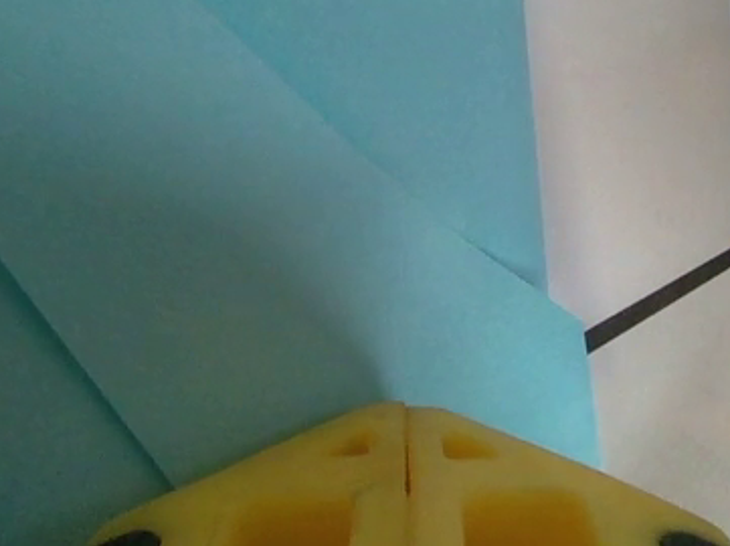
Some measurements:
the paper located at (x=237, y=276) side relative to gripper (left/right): Left.
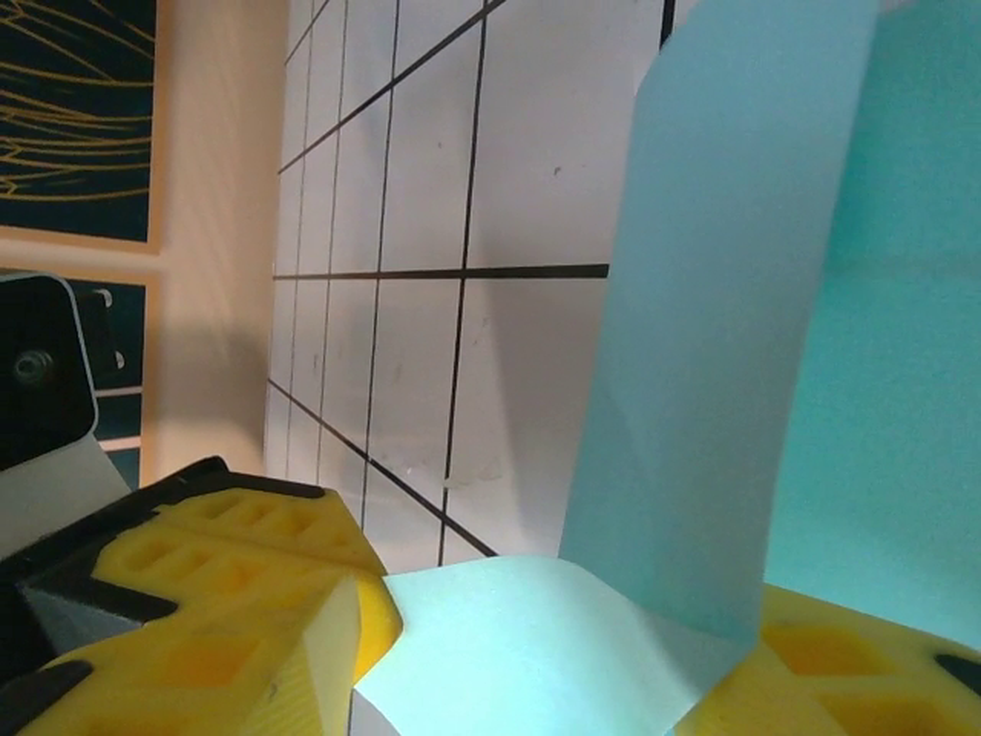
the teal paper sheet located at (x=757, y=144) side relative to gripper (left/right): Right.
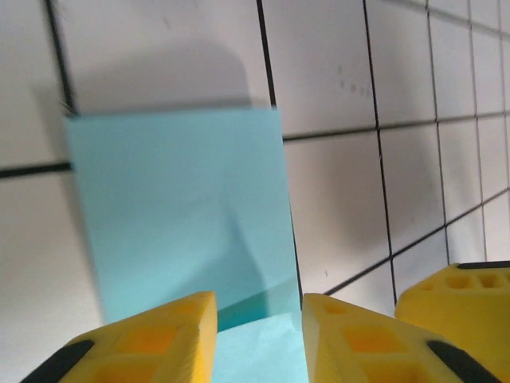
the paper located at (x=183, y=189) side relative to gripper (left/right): Left.
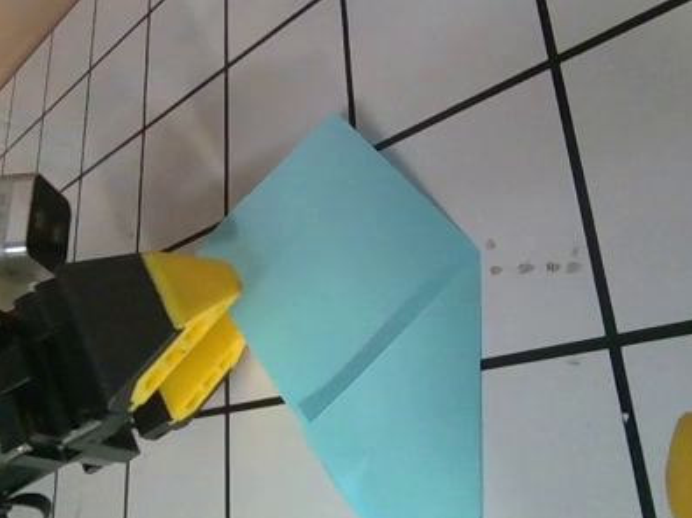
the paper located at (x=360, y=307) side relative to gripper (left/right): Right.
